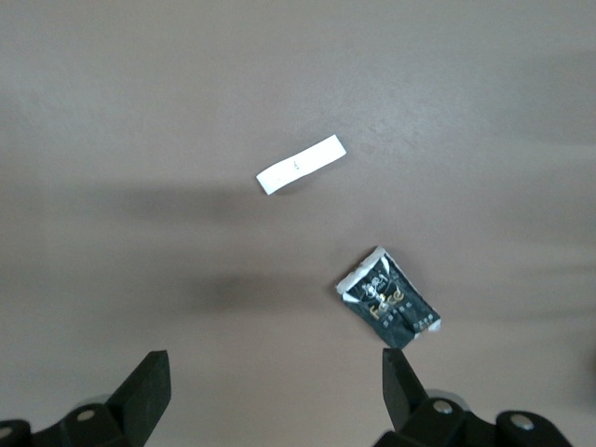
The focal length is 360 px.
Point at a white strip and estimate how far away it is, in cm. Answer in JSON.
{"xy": [301, 165], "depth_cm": 29.0}
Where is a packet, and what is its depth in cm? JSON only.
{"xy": [388, 299], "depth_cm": 28.1}
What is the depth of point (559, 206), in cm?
29.9
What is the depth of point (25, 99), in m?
0.294
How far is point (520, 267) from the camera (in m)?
0.309
